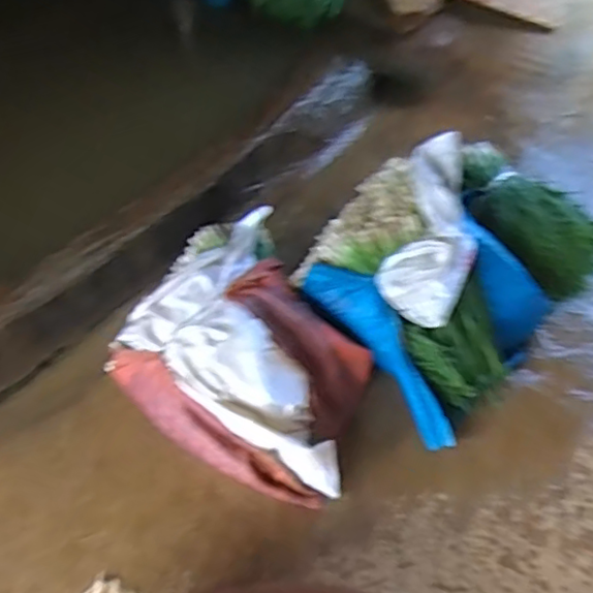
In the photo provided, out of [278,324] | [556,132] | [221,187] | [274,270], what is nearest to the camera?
[278,324]

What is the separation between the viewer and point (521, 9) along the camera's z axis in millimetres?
2410

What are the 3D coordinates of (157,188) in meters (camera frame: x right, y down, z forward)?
(-0.422, -0.328, 2.007)

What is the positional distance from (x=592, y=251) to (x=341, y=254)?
77.6 cm

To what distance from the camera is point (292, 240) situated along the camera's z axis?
203.2 cm

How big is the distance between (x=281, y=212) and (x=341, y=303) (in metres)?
0.58

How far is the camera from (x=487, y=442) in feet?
5.17

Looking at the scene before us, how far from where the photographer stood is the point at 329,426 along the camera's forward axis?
5.023ft

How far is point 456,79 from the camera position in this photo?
2.39m

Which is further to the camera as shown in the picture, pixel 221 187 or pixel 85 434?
pixel 221 187

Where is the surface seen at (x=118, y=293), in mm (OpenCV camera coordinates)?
(-514, -7, 1899)

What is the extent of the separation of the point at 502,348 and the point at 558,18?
1.40 metres

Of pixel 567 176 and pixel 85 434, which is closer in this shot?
pixel 85 434

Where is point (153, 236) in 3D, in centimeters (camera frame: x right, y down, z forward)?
(-41.6, -17.6, 192.0)

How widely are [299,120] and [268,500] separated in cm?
125.1

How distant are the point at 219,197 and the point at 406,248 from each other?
748mm

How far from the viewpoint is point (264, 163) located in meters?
2.15

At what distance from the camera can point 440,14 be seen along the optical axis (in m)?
2.42

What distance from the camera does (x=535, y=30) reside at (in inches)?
94.46

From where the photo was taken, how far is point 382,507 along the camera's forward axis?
150.2 centimetres

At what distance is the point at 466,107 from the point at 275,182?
2.508 ft

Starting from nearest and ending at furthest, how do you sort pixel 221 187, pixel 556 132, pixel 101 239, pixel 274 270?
pixel 274 270 < pixel 101 239 < pixel 221 187 < pixel 556 132
